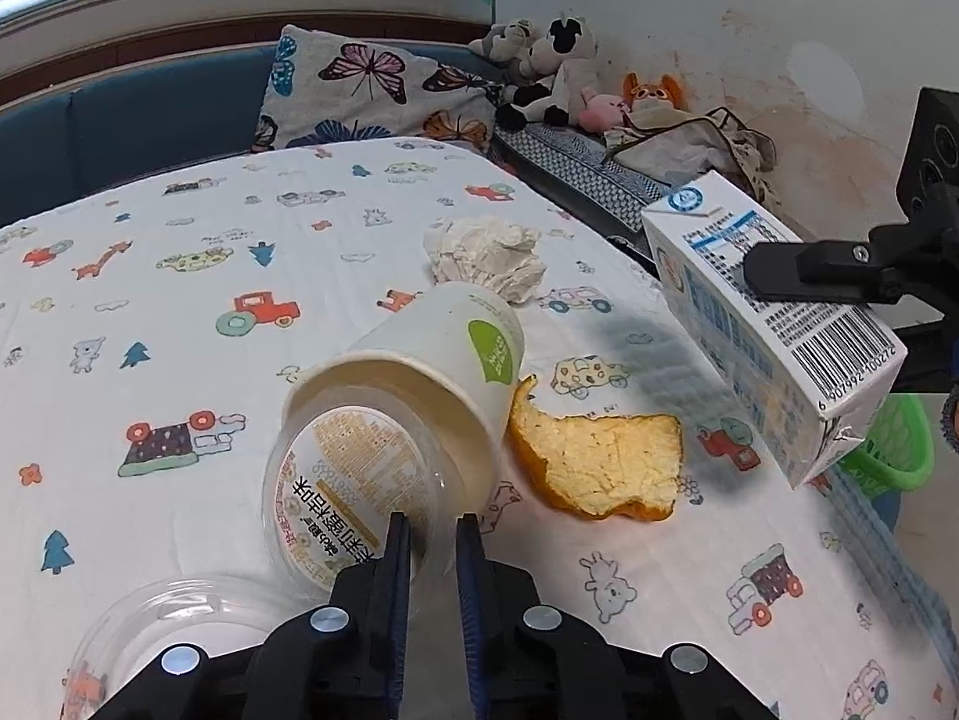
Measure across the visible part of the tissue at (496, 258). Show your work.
Physical size ≈ 6.8 cm
Endpoints: (425, 238), (544, 272)
Size in the image = √((544 − 425)² + (272 − 238)²) = 124 px
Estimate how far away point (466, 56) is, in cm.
107.5
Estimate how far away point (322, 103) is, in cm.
89.4
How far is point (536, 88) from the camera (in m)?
1.06
